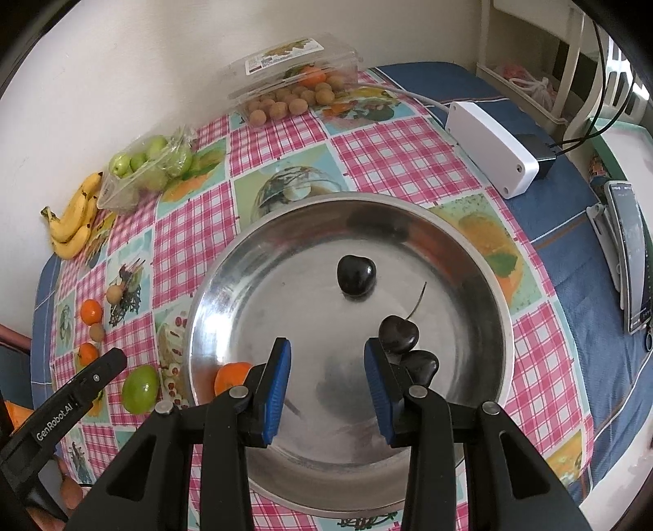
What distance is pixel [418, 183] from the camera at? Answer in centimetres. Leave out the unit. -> 21.6
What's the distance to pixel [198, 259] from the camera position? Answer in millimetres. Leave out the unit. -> 236
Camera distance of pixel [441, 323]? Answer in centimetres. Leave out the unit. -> 16.8
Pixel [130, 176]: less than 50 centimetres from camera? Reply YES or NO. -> YES
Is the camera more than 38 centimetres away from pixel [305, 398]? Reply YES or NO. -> NO
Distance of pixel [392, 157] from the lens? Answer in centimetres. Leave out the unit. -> 23.0
